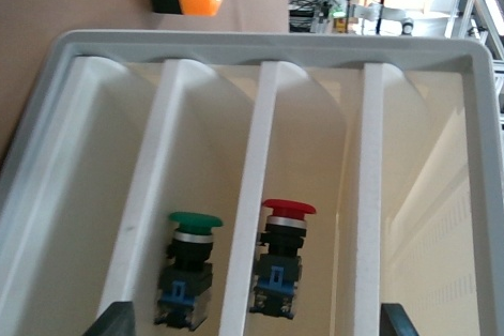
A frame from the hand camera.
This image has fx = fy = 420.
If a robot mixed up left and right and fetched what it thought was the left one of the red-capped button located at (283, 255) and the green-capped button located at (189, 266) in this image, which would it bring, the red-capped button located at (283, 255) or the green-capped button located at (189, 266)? the red-capped button
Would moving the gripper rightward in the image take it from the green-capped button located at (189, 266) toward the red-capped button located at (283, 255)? yes
